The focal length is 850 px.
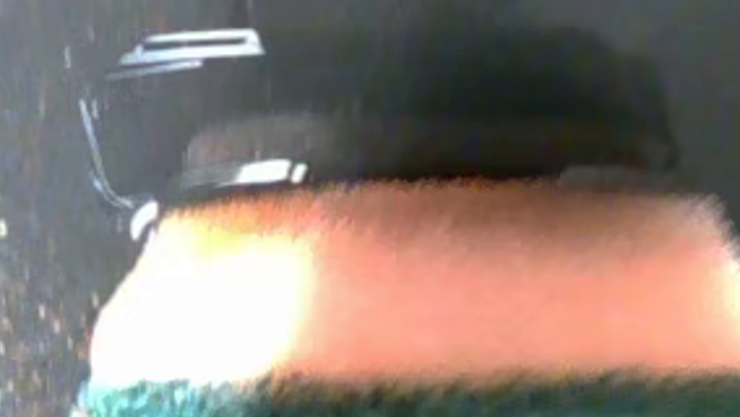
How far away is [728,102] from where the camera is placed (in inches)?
3.25

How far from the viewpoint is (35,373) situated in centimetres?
9.7

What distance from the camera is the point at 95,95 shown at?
0.08 meters

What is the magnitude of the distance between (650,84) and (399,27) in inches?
1.00

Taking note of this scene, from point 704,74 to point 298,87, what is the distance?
40 mm

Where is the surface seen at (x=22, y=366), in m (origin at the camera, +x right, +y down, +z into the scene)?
(-0.037, 0.017, 0.097)

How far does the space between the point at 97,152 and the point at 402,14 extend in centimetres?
3.3

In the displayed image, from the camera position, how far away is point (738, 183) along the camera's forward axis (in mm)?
86

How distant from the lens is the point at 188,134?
0.280ft

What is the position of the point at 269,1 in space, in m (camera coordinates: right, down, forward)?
(-0.009, -0.019, 0.080)

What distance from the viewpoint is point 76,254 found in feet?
0.30

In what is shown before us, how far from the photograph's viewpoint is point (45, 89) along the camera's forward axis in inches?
3.32

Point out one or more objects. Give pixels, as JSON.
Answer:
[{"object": "sponge", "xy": [426, 402]}]

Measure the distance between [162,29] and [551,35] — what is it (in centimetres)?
3.6

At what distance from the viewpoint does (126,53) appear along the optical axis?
0.271 feet
